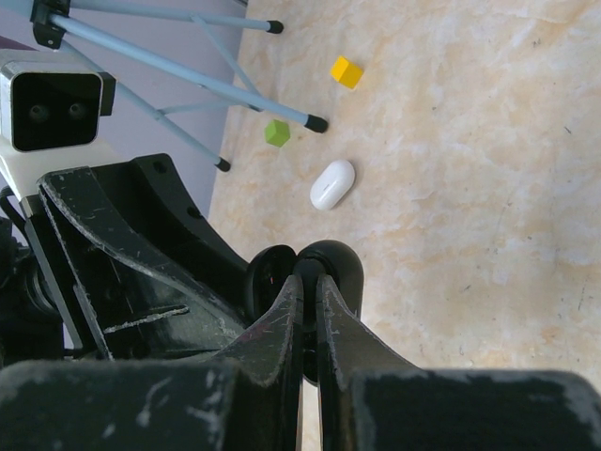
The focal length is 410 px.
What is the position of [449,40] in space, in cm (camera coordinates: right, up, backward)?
(14.7, 18.2, -39.2)

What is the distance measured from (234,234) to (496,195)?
431mm

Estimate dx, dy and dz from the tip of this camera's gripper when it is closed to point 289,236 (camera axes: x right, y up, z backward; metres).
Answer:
(-0.018, 0.007, -0.394)

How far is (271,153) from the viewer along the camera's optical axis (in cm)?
61.4

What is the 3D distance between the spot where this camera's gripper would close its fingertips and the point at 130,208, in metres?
0.12

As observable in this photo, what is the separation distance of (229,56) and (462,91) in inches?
14.29

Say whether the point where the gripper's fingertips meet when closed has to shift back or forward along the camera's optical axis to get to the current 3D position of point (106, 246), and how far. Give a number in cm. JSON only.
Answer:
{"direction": "forward", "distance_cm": 3.2}

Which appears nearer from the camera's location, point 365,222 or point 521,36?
point 521,36

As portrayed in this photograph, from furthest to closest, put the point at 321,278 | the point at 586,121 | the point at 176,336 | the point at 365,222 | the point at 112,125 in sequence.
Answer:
the point at 112,125 → the point at 365,222 → the point at 586,121 → the point at 176,336 → the point at 321,278

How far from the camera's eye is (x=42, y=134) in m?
0.20

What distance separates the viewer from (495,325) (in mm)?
311

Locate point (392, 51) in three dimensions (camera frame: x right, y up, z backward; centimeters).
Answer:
(10.3, 19.6, -45.1)

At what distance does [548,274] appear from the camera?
28.6cm

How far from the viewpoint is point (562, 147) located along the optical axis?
29.3 centimetres

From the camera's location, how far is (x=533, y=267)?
29.5 cm

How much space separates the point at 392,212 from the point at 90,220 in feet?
0.97

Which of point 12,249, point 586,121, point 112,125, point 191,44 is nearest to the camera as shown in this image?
point 12,249

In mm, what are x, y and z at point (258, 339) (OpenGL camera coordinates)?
(-9, -25, -88)

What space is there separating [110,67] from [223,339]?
2.168 ft

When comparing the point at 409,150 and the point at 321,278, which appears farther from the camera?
the point at 409,150

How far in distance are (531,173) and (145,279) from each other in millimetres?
287

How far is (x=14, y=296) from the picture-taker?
25.7cm

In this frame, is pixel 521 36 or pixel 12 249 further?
pixel 521 36

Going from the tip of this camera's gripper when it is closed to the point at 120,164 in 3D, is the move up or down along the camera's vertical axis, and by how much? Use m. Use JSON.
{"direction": "up", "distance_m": 0.054}

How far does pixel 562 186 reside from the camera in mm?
289

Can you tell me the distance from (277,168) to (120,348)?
427 mm

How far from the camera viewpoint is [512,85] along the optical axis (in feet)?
1.09
